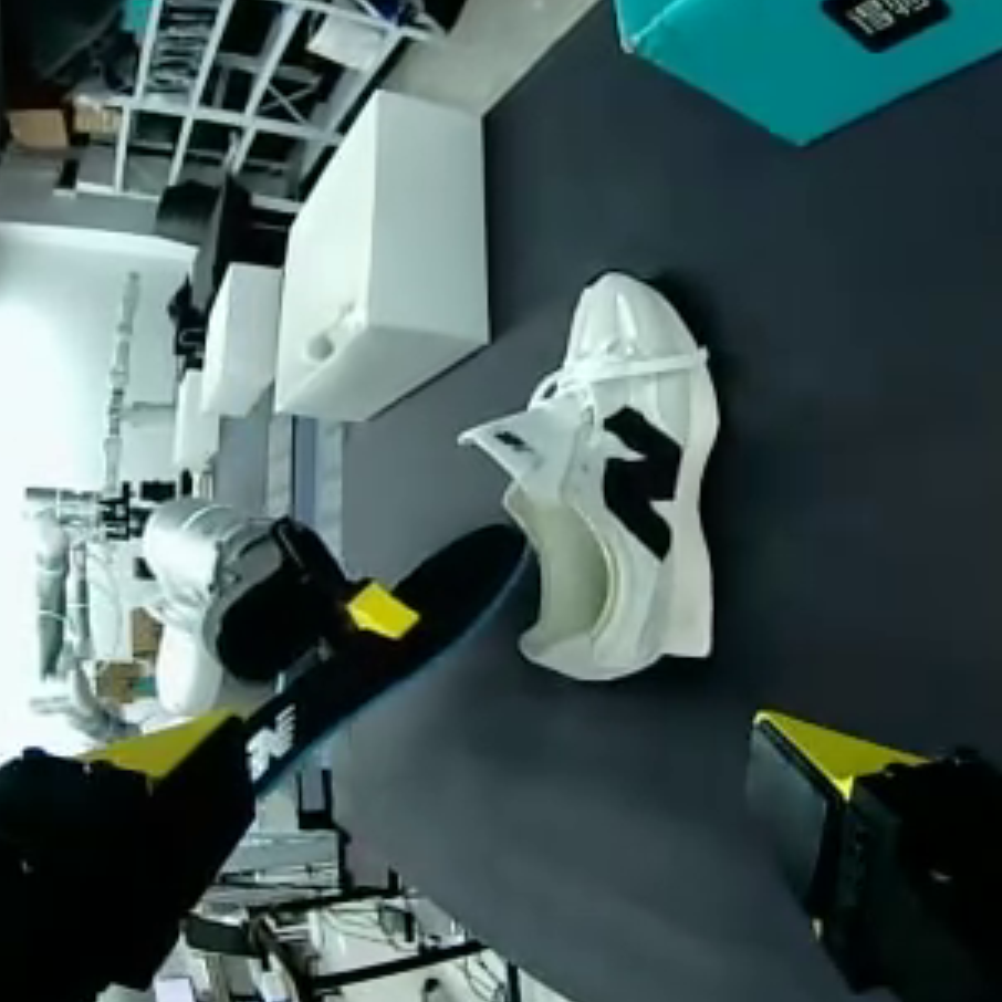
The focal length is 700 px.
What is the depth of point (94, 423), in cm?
420.2
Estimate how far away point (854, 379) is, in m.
0.37
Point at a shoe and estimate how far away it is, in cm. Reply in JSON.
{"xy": [602, 459], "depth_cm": 43.7}
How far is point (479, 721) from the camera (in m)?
0.70
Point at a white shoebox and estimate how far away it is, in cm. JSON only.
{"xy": [389, 243], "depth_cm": 68.0}
